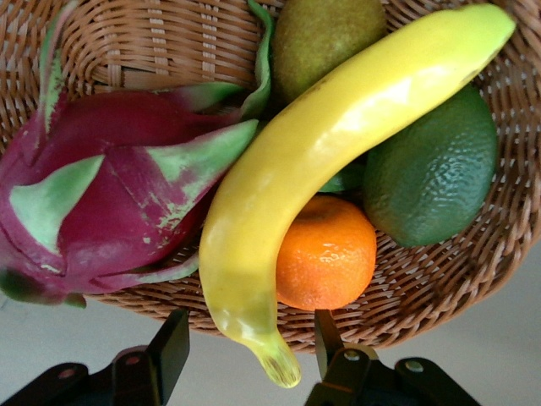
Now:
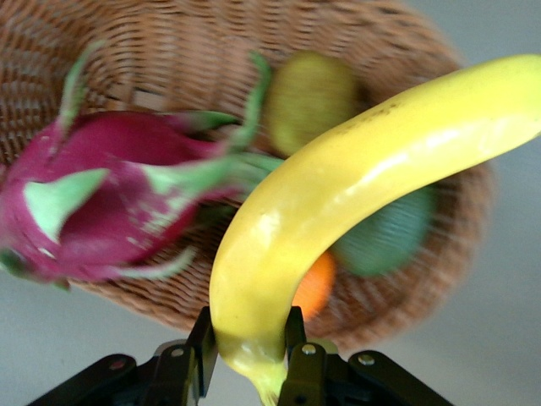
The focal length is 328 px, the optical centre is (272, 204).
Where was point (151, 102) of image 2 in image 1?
[145, 80]
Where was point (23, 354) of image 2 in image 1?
hidden
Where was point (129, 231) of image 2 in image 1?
[143, 230]
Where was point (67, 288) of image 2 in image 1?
[83, 304]
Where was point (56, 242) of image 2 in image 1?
[57, 254]
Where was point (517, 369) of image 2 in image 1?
out of view
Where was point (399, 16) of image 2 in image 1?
out of view
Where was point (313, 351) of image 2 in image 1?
on the gripper
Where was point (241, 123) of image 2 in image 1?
[249, 90]
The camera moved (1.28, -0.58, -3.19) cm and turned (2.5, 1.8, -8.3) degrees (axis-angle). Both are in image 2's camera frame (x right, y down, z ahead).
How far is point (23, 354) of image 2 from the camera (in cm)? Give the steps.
Same point in image 1: hidden, so can't triangulate
Depth ≈ 35.7 cm
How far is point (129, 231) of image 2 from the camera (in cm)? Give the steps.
Same point in image 1: (143, 230)
Lens distortion: small
Corrected for the turn = (143, 230) rotated by (-2.5, -1.8, 8.3) degrees = (127, 225)
Disparity in y = 225 − 231 = -6 px, too small to triangulate
Depth ≈ 18.6 cm
